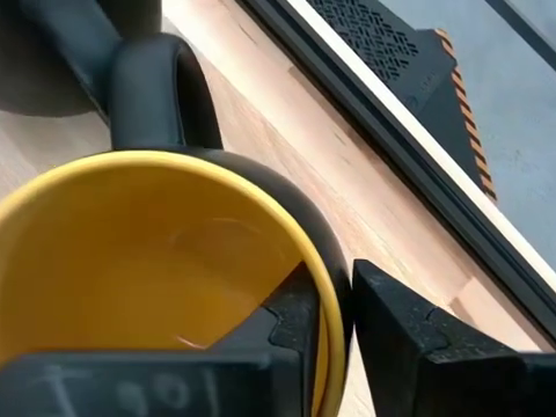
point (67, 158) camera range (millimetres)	189
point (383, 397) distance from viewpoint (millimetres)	75
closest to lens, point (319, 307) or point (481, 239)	point (319, 307)
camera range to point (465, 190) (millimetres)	259
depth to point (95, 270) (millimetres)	124
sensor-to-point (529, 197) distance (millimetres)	1259
